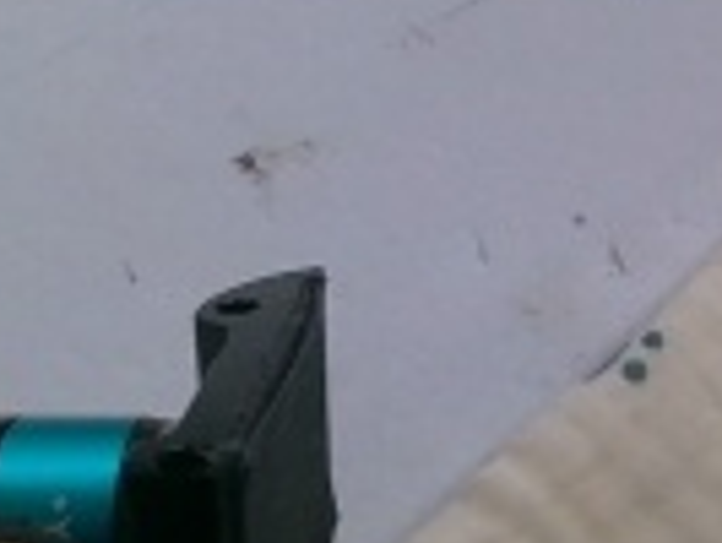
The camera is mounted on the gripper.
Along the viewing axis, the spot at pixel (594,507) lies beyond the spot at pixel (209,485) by seven centimetres.
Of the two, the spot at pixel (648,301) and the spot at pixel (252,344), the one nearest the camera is the spot at pixel (252,344).
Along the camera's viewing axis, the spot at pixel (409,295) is eighteen centimetres out.
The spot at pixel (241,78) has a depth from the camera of twenty centimetres.
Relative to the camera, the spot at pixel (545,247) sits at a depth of eighteen centimetres.
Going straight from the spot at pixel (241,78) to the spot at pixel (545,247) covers six centimetres.
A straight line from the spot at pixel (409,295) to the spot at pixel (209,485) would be ten centimetres long.
